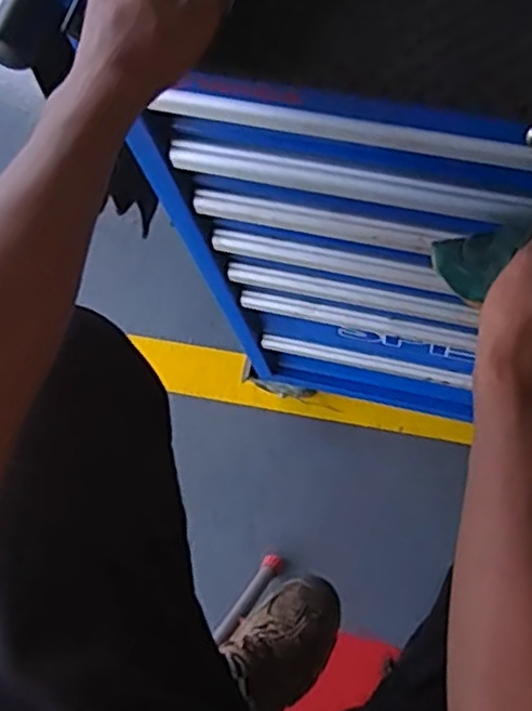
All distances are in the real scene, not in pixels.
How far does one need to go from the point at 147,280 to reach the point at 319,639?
0.96 metres

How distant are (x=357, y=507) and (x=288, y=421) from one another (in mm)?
213

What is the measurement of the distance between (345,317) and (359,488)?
0.53 m

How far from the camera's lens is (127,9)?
0.45m

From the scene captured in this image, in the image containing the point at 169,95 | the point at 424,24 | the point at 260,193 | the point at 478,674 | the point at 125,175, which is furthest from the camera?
the point at 125,175

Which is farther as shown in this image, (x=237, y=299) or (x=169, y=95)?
(x=237, y=299)

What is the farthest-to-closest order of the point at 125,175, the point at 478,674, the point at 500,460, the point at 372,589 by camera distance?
the point at 372,589, the point at 125,175, the point at 500,460, the point at 478,674

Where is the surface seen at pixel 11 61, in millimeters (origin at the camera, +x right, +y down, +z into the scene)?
(-201, -238, 595)

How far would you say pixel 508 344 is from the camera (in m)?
0.45

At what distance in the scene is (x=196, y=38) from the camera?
0.46 meters

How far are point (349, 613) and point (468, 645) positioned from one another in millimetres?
928

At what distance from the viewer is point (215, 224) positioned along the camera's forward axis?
2.559 ft

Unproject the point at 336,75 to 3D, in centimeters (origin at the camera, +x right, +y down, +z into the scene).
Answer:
(5.1, -19.7, 49.3)

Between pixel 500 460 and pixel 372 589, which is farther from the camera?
pixel 372 589

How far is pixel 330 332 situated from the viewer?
3.317ft

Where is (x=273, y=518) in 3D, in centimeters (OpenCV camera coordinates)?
(2.0, 30.2, 135.7)

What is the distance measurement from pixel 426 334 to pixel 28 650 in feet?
1.96

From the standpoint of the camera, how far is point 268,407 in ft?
4.71

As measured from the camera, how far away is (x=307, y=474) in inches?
54.15

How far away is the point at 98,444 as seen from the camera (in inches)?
21.15

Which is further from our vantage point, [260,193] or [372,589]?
[372,589]

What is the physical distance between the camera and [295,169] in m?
0.62

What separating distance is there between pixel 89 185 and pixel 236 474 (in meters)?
1.03
